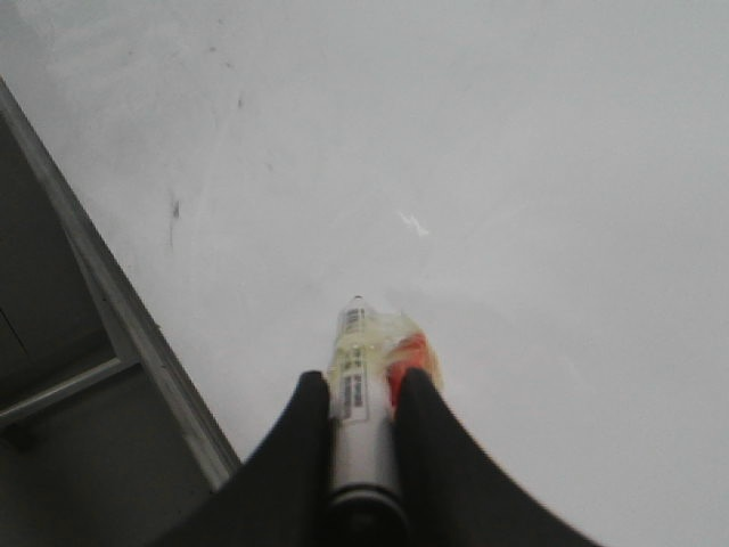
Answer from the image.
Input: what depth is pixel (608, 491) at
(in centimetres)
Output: 18.1 centimetres
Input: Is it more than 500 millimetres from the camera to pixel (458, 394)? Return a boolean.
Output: false
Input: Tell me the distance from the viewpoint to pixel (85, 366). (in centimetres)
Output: 124.1 centimetres
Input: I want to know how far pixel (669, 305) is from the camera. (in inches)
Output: 7.1 inches
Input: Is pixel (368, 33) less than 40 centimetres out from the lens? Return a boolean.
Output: true
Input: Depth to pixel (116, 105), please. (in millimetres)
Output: 397 millimetres
